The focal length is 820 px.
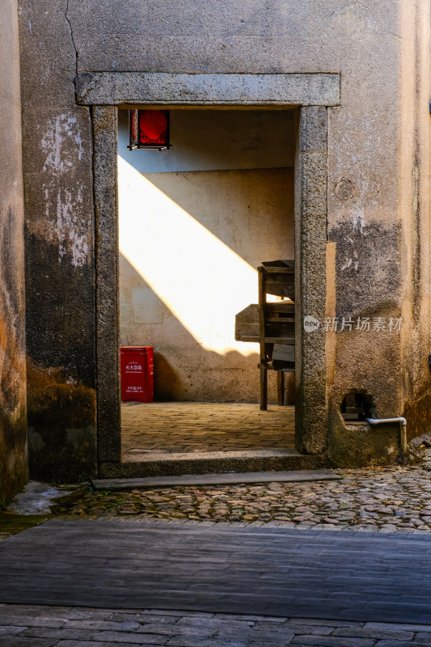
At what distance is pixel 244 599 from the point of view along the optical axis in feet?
12.2

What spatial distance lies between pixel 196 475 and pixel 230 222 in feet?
15.5

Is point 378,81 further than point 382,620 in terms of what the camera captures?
Yes

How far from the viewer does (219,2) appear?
6258 mm

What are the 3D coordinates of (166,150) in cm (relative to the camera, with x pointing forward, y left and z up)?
(1054, 64, 223)

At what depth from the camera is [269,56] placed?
6316 millimetres

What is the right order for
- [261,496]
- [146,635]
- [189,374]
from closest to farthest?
1. [146,635]
2. [261,496]
3. [189,374]

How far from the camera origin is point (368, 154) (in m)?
6.50

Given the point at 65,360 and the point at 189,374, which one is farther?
the point at 189,374

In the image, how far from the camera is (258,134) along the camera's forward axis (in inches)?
401

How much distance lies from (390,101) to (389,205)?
823 mm

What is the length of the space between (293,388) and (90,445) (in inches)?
169

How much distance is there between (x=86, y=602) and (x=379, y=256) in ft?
12.8

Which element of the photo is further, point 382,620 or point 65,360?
point 65,360

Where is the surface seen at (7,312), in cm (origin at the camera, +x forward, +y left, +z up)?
(575, 146, 8)

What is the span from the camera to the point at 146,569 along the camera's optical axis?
4160 millimetres

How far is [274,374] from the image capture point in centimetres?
1041

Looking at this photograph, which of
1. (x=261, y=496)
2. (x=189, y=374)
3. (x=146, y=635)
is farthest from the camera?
(x=189, y=374)

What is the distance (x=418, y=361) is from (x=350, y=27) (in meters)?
2.93

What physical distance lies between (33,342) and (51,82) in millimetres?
1978

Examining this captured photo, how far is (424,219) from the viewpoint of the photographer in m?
7.34

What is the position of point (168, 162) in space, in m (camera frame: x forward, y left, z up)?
(10.58, 0.61, 2.09)

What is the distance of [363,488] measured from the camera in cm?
593
